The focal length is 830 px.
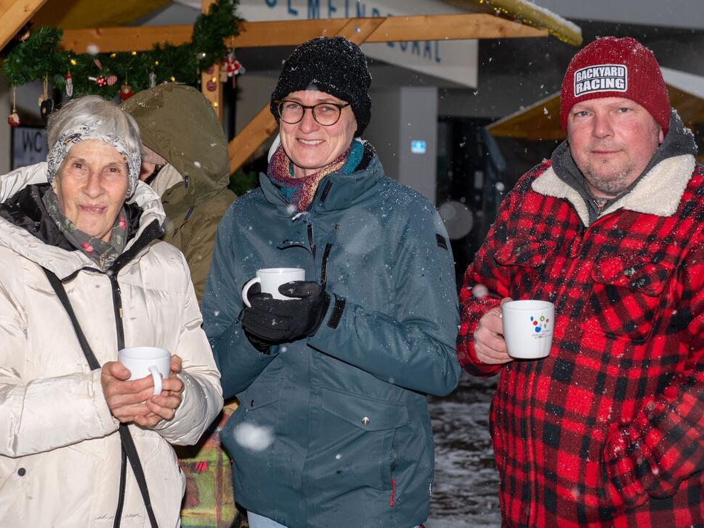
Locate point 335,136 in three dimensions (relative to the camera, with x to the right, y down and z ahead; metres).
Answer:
(-0.05, -0.40, 2.61)

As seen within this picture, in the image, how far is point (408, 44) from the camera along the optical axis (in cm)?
1093

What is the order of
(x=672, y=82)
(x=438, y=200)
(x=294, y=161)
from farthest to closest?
1. (x=438, y=200)
2. (x=672, y=82)
3. (x=294, y=161)

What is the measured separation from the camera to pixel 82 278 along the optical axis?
227cm

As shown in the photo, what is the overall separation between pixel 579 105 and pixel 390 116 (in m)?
13.1

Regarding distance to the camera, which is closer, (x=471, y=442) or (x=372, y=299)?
(x=372, y=299)

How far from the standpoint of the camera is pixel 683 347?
239cm

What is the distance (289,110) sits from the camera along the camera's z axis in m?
2.65

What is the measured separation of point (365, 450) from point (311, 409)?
199 mm

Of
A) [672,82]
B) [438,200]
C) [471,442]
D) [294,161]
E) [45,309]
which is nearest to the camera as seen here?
[45,309]

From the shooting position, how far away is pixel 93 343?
225cm

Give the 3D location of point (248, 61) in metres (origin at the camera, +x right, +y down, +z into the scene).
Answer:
(-1.33, -2.59, 10.56)

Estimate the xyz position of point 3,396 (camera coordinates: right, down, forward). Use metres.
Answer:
(-0.87, 0.33, 2.06)

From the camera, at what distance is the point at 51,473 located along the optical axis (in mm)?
2156

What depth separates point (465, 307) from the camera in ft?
9.59

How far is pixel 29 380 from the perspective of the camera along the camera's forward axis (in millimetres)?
2154

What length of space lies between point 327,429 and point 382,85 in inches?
499

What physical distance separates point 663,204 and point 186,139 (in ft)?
7.18

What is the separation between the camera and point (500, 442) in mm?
2702

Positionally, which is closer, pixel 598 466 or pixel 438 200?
pixel 598 466

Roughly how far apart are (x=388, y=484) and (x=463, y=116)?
18.6 meters

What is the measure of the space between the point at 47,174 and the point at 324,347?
3.22ft
